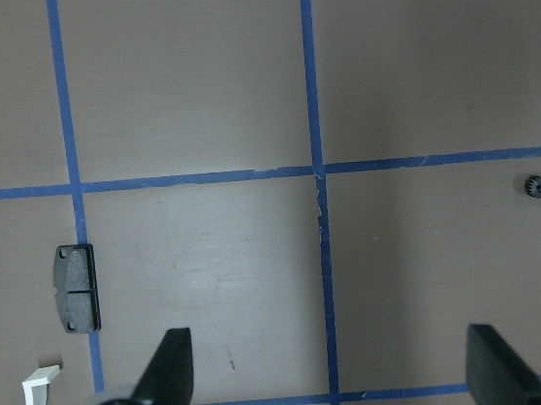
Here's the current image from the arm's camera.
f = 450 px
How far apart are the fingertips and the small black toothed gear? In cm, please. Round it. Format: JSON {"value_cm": 37}
